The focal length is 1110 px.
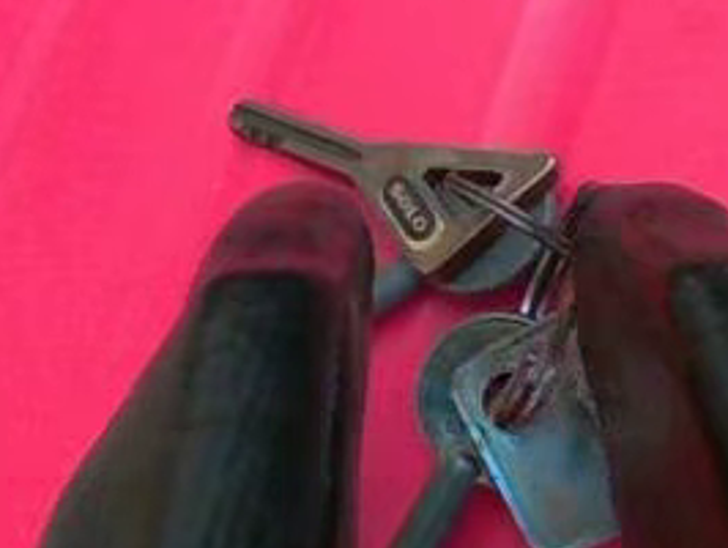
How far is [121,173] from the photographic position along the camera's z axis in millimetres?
183

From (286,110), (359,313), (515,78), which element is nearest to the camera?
(359,313)

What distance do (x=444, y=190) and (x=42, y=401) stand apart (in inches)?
3.03

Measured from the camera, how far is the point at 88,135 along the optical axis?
190mm

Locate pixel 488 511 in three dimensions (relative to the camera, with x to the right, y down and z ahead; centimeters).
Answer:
(1.4, 2.7, 12.9)

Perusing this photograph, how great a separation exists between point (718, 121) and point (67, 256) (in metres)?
0.108

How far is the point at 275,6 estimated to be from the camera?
0.176 metres

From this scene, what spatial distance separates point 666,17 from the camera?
0.444ft

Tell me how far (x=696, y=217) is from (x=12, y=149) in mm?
141

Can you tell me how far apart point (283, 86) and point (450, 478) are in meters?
0.070

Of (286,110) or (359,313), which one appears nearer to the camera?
(359,313)

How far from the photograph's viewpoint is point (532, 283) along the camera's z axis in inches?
5.21

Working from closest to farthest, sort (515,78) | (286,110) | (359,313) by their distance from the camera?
1. (359,313)
2. (515,78)
3. (286,110)

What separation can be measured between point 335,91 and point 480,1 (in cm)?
2.6

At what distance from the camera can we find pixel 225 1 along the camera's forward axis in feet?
0.596

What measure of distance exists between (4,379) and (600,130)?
10.6cm

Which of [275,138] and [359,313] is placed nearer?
[359,313]

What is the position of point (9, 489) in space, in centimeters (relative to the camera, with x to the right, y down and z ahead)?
(-5.4, 3.3, 17.8)

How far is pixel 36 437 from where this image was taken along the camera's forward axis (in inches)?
6.99

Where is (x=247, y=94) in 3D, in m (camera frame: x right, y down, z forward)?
(-0.018, -0.028, 0.173)

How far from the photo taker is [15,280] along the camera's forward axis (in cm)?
19.0

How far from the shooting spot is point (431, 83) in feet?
0.505
